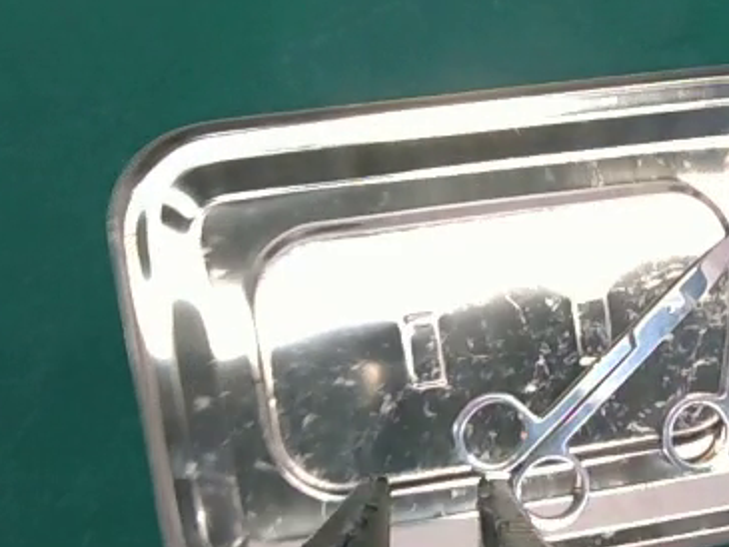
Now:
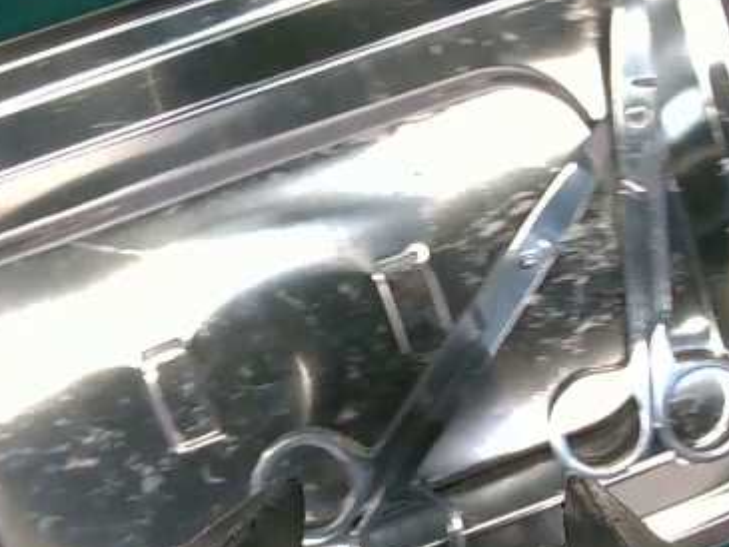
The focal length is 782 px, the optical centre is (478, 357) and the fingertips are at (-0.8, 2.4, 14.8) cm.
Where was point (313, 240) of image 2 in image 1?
[535, 265]
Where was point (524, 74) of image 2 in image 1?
[691, 190]
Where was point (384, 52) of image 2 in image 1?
[608, 158]
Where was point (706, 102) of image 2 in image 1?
out of view
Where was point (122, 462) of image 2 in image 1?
[372, 387]
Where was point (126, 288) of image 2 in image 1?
[408, 270]
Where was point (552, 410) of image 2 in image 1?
[666, 416]
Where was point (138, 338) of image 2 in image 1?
[403, 305]
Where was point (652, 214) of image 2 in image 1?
out of view
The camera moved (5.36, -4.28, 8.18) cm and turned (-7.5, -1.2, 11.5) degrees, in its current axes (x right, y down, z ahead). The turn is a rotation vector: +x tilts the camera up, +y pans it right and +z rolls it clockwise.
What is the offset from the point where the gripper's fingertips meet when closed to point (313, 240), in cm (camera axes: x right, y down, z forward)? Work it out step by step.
Same point in image 1: (535, 265)
Lens distortion: small
Corrected for the turn = (535, 265) rotated by (7.5, 1.2, -11.5) degrees = (523, 148)
Disparity in x = 523 - 313 = 210 px
Pixels from centre = 523 - 478 = 45 px
Depth = (focal length · move right - pixels from centre · move ahead) / disparity = (782 · 5.36 - 45 · 8.18) / 210 = (4191.52 - 368.1) / 210 = 3823.42 / 210 = 18.2 cm
Right of the camera = (x - centre x) · depth / focal length = (313 - 478) · 18.2 / 782 = -3.8 cm
Down from the camera = (y - centre y) · depth / focal length = (240 - 357) · 18.2 / 782 = -2.7 cm
From the fingertips = (right, down, depth) - fingertips = (-3.8, -2.7, 18.2) - (-0.8, 2.4, 14.8) = (-3.0, -5.1, 3.4) cm
If I closed now, would that point be between the fingertips? no
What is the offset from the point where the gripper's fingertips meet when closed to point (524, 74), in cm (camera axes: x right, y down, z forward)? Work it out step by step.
Same point in image 1: (691, 190)
Lens distortion: small
Corrected for the turn = (691, 190) rotated by (7.5, 1.2, -11.5) degrees = (668, 35)
Disparity in x = 668 - 524 = 144 px
Pixels from centre = 668 - 478 = 190 px
Depth = (focal length · move right - pixels from centre · move ahead) / disparity = (782 · 5.36 - 190 · 8.18) / 144 = (4191.52 - 1554.2) / 144 = 2637.32 / 144 = 18.3 cm
Right of the camera = (x - centre x) · depth / focal length = (524 - 478) · 18.3 / 782 = 1.1 cm
Down from the camera = (y - centre y) · depth / focal length = (74 - 357) · 18.3 / 782 = -6.6 cm
From the fingertips = (right, down, depth) - fingertips = (1.1, -6.6, 18.3) - (-0.8, 2.4, 14.8) = (1.9, -9.0, 3.5) cm
If I closed now, would that point be between the fingertips? no
